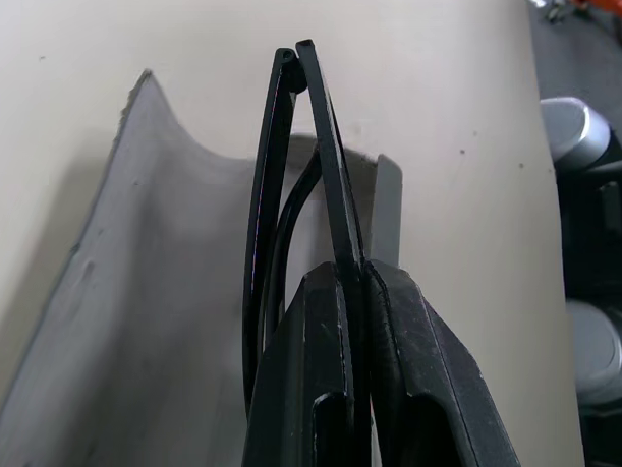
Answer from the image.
Can you tell me whether pixel <398, 346> or pixel <217, 152> is closer to the camera?
pixel <398, 346>
the camera and pixel <396, 140> less than 17 in apart?
yep
How far is pixel <531, 201> from where the picture was taken (inches)? Number only.
8.8
Roughly how much farther back than pixel <90, 297> is pixel <569, 357> (inches)? Number only.
2.5
What's the depth of pixel <587, 201> in this frame (inches)? Number only.
14.2
Could you tell me how far apart pixel <396, 140> and pixel <217, 152> really are (inches)? Number only.
3.6
